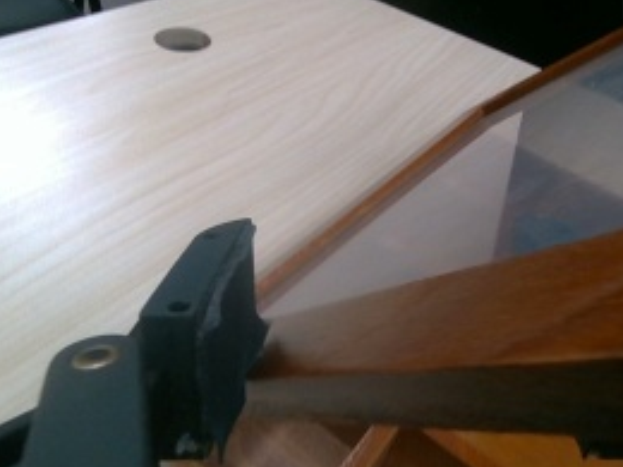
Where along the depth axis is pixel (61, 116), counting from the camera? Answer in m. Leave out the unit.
0.364
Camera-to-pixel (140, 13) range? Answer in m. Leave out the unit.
0.498
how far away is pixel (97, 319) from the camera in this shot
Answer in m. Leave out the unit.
0.252
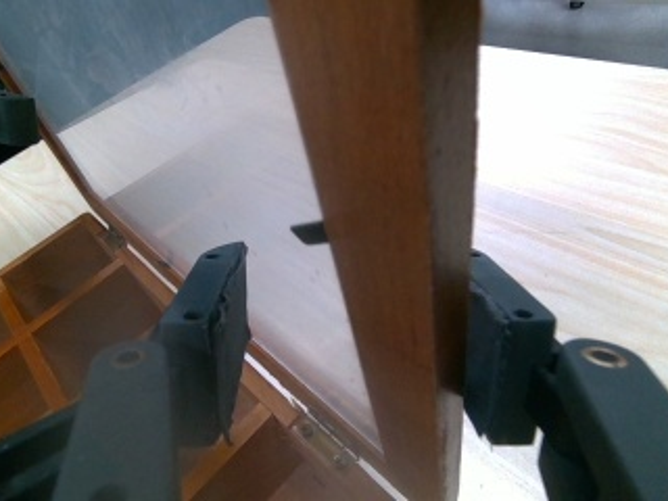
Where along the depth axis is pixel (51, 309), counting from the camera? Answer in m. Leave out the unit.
0.222
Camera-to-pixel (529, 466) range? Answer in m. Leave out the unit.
0.184
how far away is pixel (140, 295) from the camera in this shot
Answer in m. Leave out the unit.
0.245
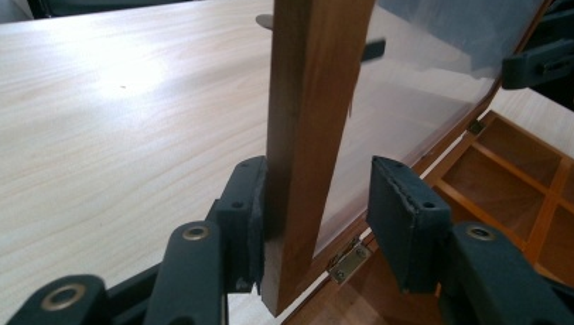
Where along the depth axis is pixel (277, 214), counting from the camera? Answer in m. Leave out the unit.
0.076
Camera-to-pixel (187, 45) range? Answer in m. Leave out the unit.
0.327
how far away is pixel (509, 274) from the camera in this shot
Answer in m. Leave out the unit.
0.053
